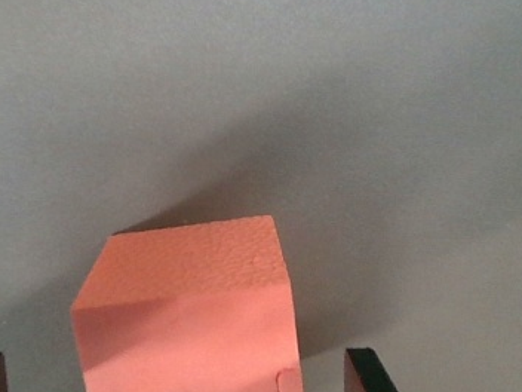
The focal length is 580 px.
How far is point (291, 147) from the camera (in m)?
0.20
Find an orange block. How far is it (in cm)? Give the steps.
Location: (184, 311)
Endpoints: (83, 372), (296, 347)
Apparent size = √((296 - 83)² + (372 - 347)²) = 214 px
Real size ≈ 5.6 cm
Depth = focal length · real size / apparent size = 580 · 5.6 / 214 = 15.2 cm
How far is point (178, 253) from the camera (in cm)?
17.7
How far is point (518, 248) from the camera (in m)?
0.21
